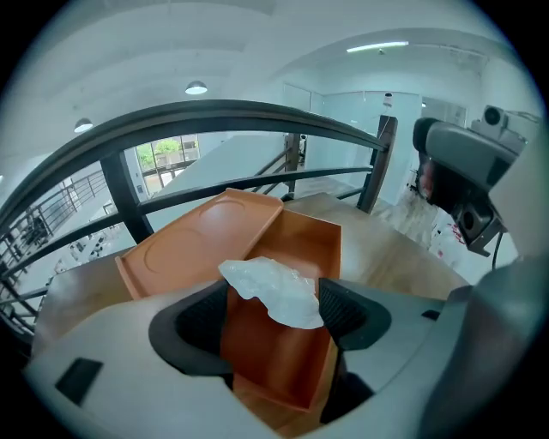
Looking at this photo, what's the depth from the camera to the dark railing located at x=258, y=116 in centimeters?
29.4
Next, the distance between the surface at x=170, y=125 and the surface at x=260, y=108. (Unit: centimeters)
22.7
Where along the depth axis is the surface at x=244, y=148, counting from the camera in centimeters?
190.3
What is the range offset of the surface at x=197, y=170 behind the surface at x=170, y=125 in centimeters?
144.5
